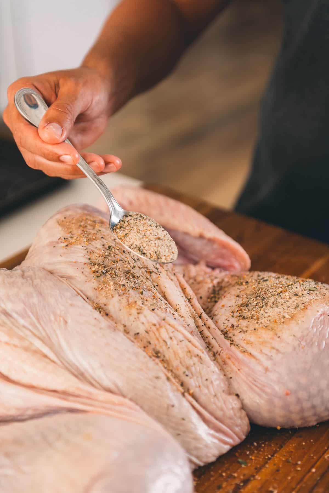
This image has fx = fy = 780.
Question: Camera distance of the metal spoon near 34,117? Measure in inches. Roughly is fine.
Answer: About 23 in.

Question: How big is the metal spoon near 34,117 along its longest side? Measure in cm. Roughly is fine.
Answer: About 17 cm.

